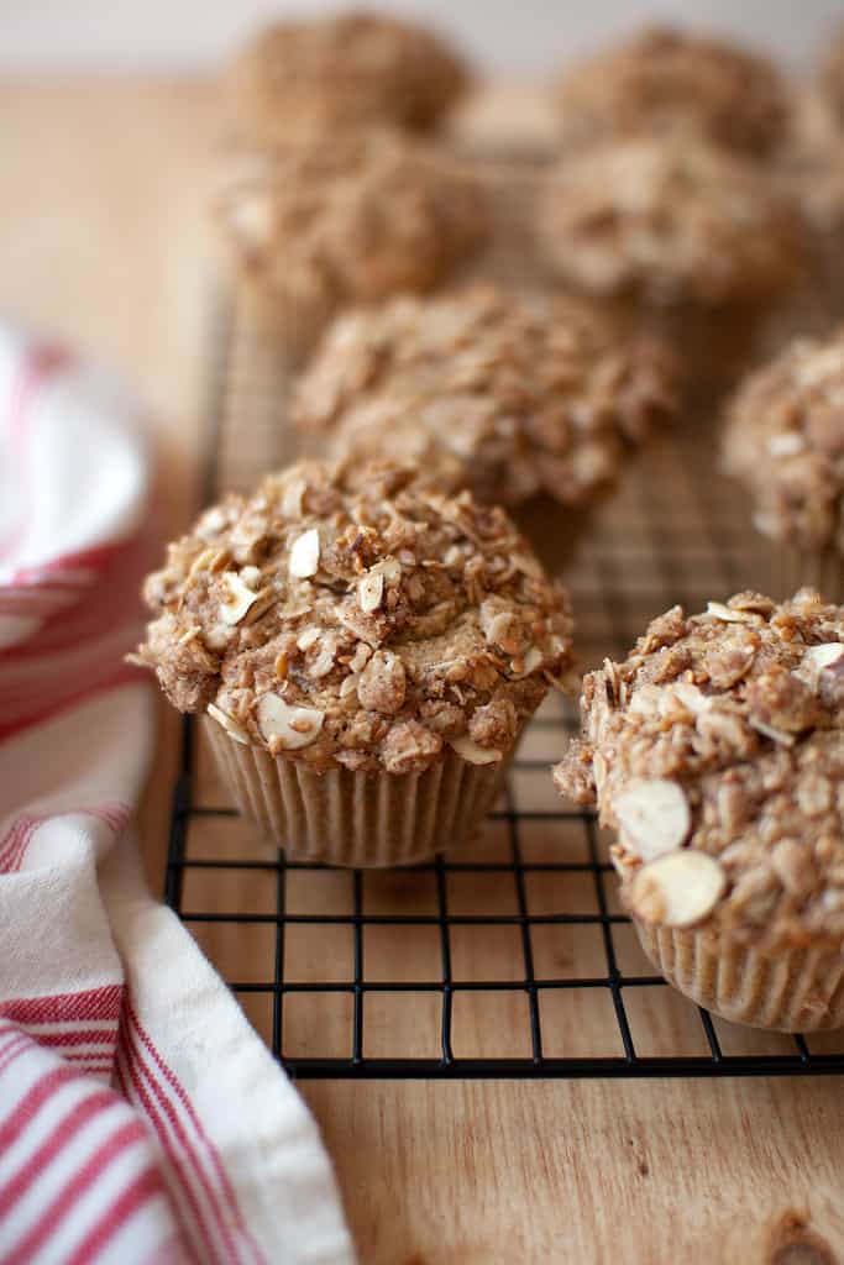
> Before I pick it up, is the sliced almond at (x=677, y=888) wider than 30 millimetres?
nope
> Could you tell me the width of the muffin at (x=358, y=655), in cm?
around 7.3 centimetres
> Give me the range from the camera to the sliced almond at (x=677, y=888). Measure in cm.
around 31.7 centimetres
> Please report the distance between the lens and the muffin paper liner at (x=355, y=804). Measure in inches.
around 14.3 inches
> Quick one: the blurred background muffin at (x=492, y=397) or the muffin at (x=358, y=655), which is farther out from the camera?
the blurred background muffin
